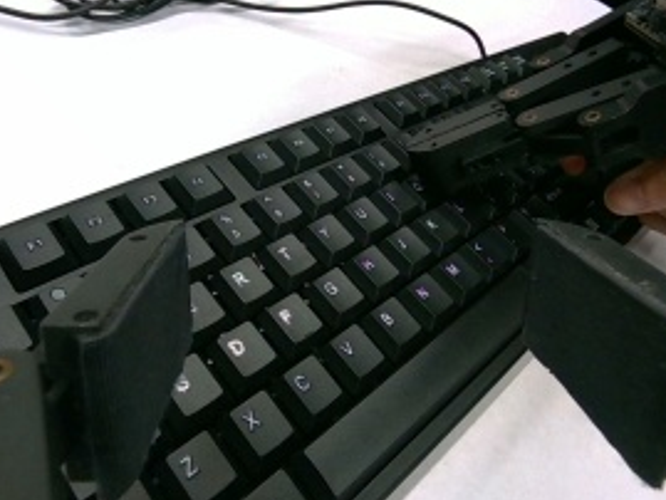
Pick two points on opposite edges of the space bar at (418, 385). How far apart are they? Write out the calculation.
Physical span ≈ 1.6 cm
Endpoints: (401, 368), (439, 407)
Span in pixels = sqrt((439 - 401)^2 + (407 - 368)^2) = 54 px
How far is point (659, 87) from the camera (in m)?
0.175
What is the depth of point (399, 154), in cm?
23.2
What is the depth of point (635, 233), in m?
0.257
